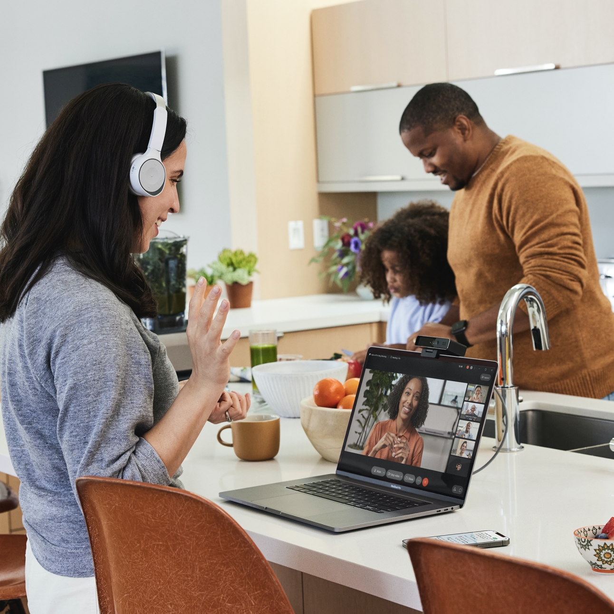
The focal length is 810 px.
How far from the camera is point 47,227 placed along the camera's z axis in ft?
3.29

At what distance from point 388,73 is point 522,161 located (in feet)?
5.71

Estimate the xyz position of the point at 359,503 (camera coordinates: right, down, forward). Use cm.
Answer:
(7, 28, 115)

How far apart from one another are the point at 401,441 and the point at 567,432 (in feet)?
2.23

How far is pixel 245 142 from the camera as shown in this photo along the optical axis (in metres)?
3.70

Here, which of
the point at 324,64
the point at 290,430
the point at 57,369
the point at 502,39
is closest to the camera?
the point at 57,369

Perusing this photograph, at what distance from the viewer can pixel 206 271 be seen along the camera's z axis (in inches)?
143

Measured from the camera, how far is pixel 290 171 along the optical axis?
3.84 m

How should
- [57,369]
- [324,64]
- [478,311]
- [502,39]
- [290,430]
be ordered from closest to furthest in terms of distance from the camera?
[57,369], [290,430], [478,311], [502,39], [324,64]

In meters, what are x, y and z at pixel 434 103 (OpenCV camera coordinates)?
(0.33, -0.54, 2.14)

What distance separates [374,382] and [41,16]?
4096mm

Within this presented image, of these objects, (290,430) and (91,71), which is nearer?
(290,430)

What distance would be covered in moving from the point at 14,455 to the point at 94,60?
3.66 metres

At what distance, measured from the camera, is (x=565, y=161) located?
309 centimetres

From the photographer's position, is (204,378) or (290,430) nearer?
(204,378)

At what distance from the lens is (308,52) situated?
385 centimetres

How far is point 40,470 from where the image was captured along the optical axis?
1043 mm

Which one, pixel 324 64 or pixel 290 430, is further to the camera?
pixel 324 64

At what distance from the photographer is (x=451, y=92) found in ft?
7.07

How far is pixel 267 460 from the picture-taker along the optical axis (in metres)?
1.44

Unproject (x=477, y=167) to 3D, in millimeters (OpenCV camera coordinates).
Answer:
(456, -371, 2168)

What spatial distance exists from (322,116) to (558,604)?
11.3 ft

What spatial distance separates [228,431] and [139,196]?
73 cm
